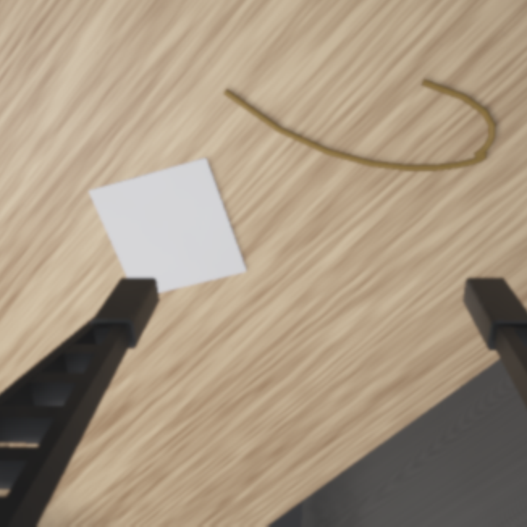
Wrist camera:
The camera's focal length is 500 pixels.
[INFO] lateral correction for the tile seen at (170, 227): Left: 11.5 centimeters.
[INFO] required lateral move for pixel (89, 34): Left.
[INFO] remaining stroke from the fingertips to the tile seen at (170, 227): 26.4 centimeters.
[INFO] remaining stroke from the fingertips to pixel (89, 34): 27.3 centimeters.
